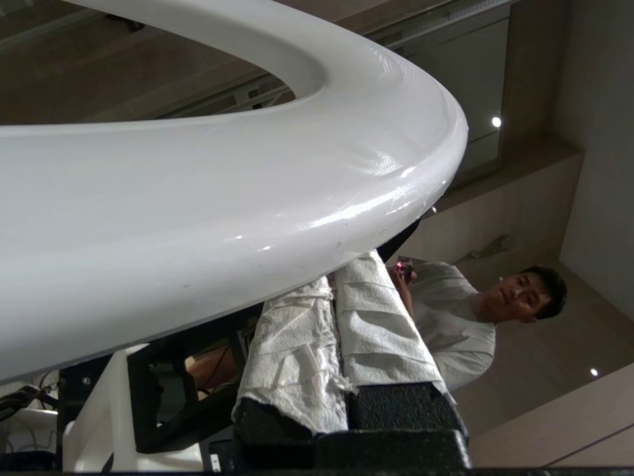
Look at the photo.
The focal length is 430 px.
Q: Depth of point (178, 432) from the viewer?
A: Around 323 mm.
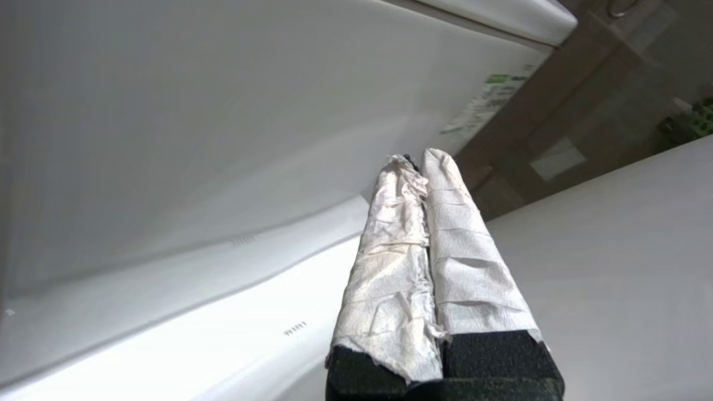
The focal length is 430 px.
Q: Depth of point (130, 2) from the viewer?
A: Around 106 mm.
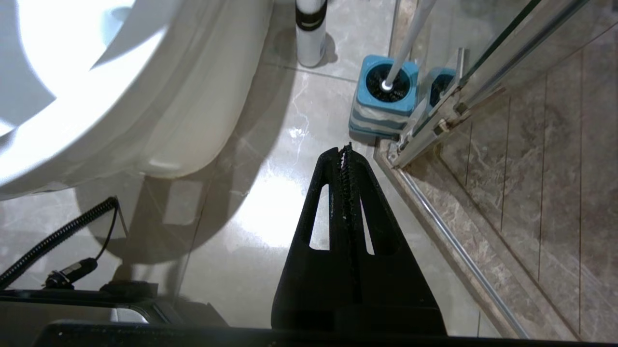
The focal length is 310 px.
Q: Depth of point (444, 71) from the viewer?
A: Around 410 mm.
